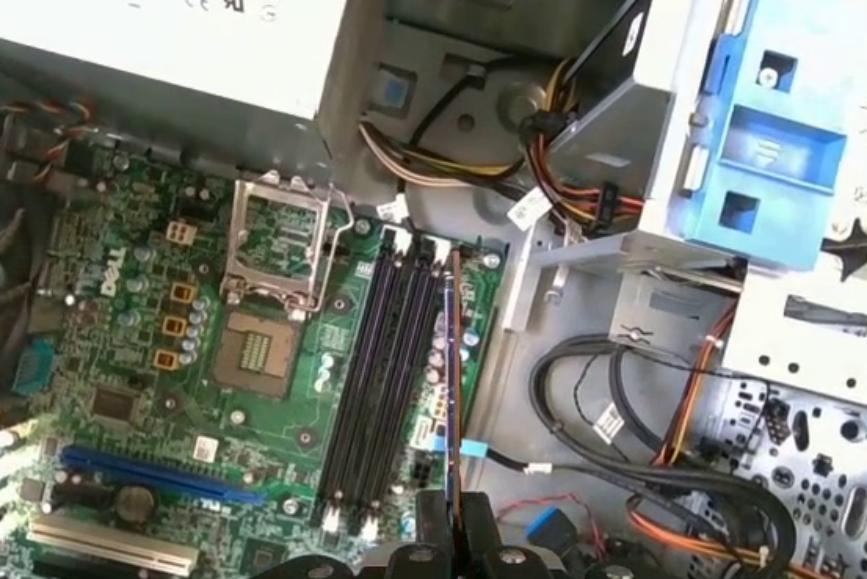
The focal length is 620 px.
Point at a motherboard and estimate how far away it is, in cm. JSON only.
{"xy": [232, 367], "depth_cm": 32.9}
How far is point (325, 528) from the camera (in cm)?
32.0
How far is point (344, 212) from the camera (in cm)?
32.2
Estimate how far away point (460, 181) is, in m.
0.34
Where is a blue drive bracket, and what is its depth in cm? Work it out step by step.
Pixel: (779, 80)
Endpoints: (701, 99), (846, 138)
Size in pixels = sqrt((846 - 701)^2 + (138 - 99)^2) = 150 px
True size: about 4.4 cm
Depth = focal length * true size / size in pixels = 620 * 4.4 / 150 = 18.2 cm
